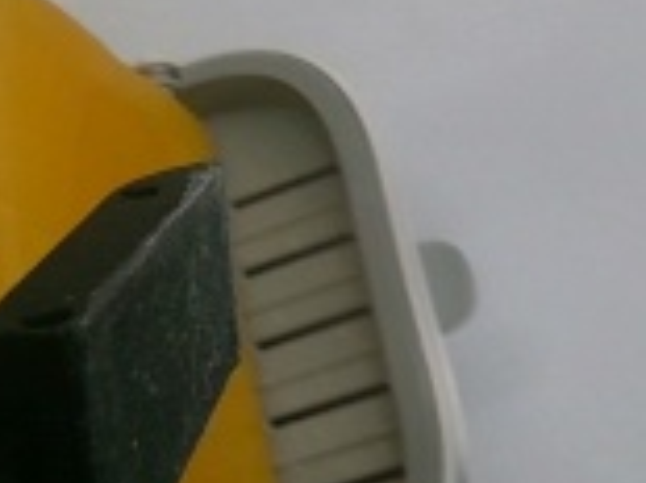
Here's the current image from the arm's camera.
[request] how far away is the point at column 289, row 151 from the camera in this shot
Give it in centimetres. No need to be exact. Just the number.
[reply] 21
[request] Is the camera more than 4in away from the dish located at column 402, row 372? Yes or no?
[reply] yes
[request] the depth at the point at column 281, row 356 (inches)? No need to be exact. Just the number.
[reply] 8
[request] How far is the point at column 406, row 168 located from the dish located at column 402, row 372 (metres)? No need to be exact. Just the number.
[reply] 0.08
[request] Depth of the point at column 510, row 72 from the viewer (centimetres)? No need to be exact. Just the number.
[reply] 26
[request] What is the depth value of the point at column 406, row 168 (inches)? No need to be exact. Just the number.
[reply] 10
